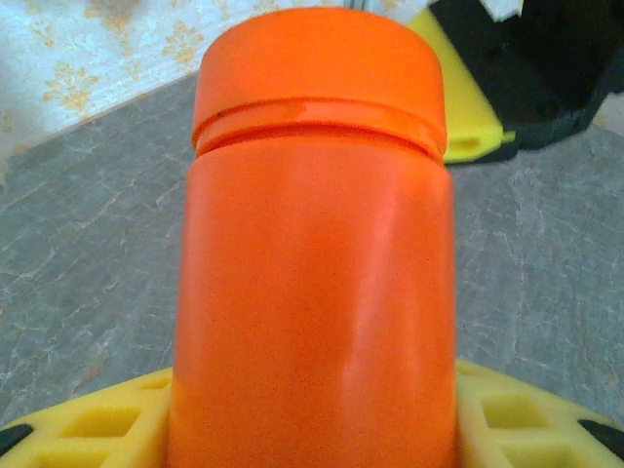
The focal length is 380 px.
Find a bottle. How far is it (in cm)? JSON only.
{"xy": [317, 293], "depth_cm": 5.3}
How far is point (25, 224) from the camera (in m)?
0.333
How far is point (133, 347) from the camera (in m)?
0.274
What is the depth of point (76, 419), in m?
0.064
